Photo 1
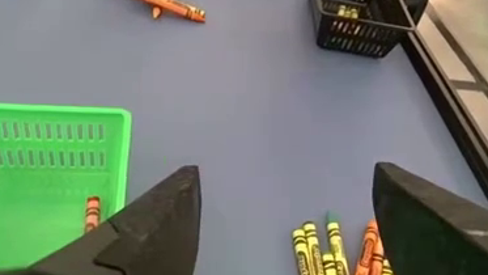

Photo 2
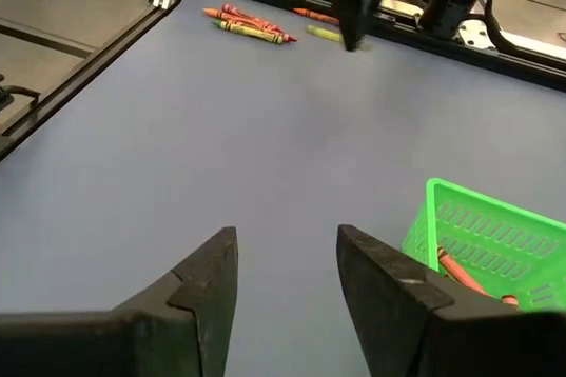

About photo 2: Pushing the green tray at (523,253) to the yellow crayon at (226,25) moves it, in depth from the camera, farther
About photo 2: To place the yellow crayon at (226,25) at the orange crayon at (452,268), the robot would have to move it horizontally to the right in the image.
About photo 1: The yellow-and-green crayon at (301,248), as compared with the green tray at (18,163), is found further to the right in the image.
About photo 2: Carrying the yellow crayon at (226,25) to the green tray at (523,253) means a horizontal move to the right in the frame.
